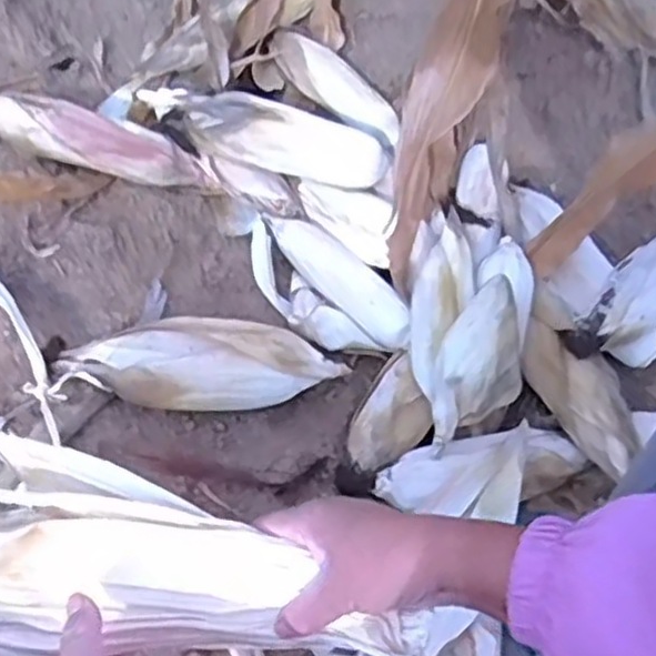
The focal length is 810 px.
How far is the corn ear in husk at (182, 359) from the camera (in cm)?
86.6
